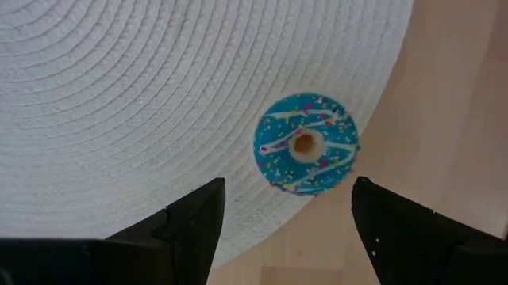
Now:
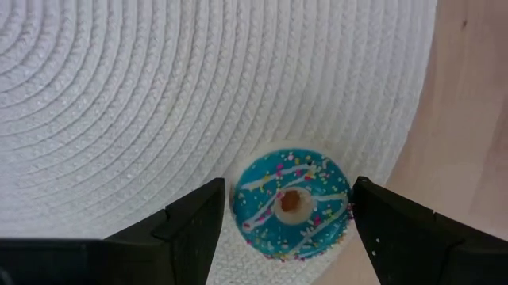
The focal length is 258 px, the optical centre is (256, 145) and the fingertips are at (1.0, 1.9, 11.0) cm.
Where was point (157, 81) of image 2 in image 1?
[158, 25]
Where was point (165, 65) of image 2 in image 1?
[165, 11]
